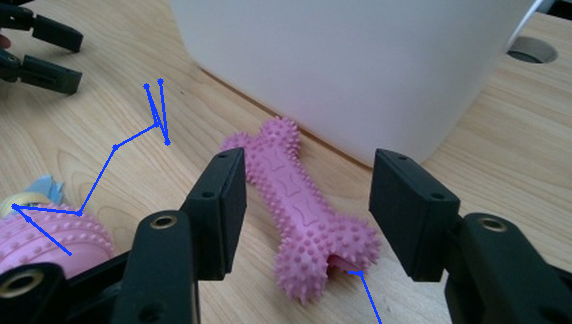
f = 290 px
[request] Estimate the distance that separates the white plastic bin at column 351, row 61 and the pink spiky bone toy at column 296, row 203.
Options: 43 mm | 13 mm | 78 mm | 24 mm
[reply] 78 mm
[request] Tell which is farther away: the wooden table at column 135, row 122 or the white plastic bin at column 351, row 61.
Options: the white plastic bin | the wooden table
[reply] the wooden table
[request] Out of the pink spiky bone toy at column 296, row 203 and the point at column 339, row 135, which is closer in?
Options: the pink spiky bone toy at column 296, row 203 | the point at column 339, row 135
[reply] the pink spiky bone toy at column 296, row 203
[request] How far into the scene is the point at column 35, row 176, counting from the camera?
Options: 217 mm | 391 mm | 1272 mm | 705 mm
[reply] 217 mm
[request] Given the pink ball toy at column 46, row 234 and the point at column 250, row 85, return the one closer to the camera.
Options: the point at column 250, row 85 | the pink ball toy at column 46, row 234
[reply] the pink ball toy at column 46, row 234
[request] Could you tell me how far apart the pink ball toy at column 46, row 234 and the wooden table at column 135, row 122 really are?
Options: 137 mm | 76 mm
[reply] 137 mm
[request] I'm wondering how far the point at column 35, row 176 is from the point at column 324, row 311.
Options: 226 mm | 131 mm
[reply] 226 mm
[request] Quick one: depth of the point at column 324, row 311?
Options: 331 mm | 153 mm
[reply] 153 mm
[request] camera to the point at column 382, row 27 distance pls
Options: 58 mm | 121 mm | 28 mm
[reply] 121 mm
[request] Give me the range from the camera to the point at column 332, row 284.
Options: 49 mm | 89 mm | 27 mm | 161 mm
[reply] 161 mm
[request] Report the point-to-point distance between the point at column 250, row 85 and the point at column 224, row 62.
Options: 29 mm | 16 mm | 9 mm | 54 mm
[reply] 29 mm
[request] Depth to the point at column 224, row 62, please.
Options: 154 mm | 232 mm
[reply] 232 mm
